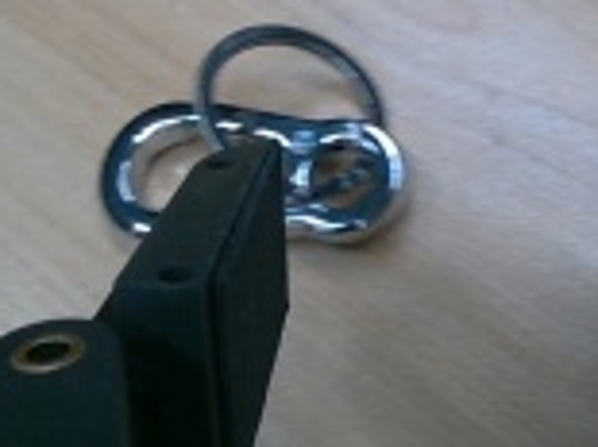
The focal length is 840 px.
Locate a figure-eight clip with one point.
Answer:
[383,194]

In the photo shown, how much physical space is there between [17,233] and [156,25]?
43 mm

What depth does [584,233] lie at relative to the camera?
0.382 ft

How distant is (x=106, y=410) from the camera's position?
0.063 m

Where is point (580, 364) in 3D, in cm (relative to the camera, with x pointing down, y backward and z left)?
(1.9, -10.9, -3.8)

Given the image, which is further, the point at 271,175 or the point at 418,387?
the point at 418,387

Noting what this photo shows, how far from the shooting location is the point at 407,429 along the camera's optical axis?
0.112m

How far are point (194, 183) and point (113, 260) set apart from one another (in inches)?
1.94

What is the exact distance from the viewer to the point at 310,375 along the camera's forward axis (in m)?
0.119

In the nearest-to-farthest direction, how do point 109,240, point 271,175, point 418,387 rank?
point 271,175, point 418,387, point 109,240

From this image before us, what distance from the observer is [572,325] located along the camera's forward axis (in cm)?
11.2

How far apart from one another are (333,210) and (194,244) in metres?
0.050

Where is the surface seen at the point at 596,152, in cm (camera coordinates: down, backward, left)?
(-1.1, -12.1, -4.5)

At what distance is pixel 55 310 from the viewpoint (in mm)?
134

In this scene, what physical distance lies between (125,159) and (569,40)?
0.074 m

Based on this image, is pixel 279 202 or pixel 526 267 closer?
pixel 279 202

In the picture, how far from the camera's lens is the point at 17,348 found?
0.071m

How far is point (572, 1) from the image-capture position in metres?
0.133
